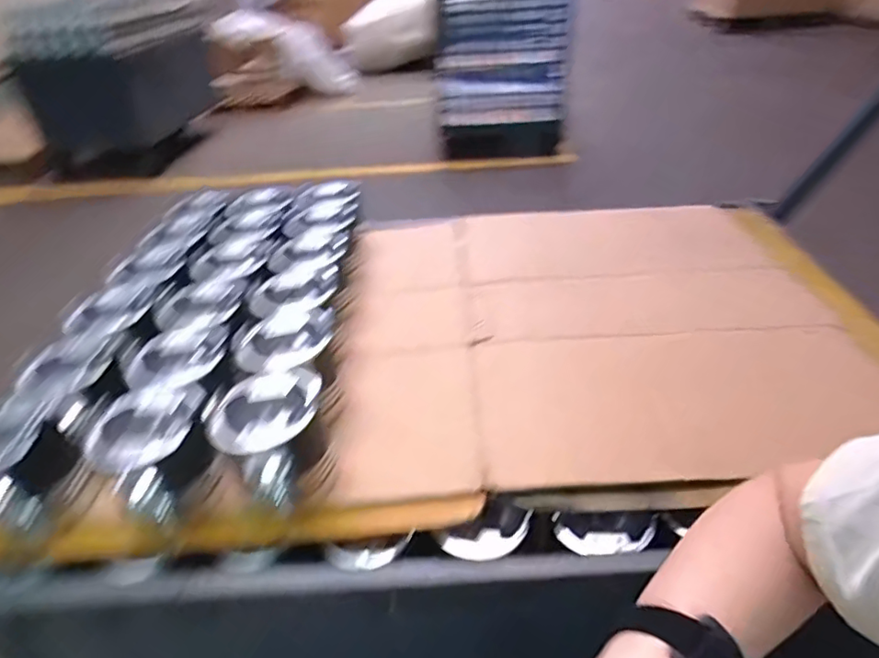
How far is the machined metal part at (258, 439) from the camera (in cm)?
56.4
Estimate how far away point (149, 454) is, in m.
0.517
